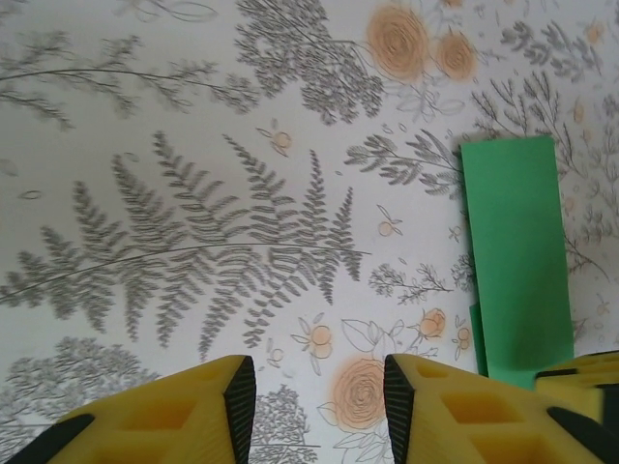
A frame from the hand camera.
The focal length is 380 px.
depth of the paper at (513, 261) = 234 millimetres.
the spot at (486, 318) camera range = 230 millimetres.
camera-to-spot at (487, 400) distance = 69 millimetres.
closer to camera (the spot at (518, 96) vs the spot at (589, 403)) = The spot at (589, 403).
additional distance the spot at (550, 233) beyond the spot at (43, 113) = 97 millimetres.
